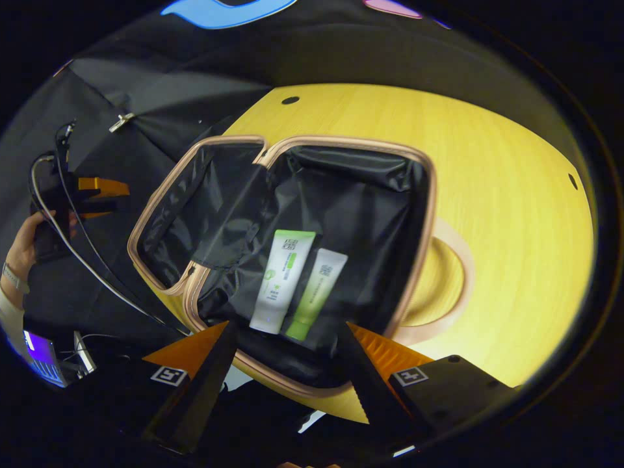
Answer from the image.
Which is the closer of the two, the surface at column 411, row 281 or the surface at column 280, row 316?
the surface at column 411, row 281

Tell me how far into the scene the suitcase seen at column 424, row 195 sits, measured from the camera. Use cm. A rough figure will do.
20 centimetres

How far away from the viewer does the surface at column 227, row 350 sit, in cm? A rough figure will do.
10 centimetres

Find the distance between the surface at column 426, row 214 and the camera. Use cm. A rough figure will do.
18 centimetres

